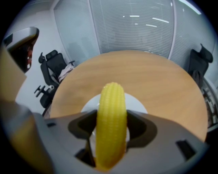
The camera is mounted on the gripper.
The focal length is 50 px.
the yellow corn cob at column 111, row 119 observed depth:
7.1 centimetres.
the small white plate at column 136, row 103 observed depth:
10.4 centimetres.
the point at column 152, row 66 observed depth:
23.5 centimetres.
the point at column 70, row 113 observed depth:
12.0 centimetres.
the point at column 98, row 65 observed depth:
31.8 centimetres.
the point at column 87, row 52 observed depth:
88.5 centimetres.
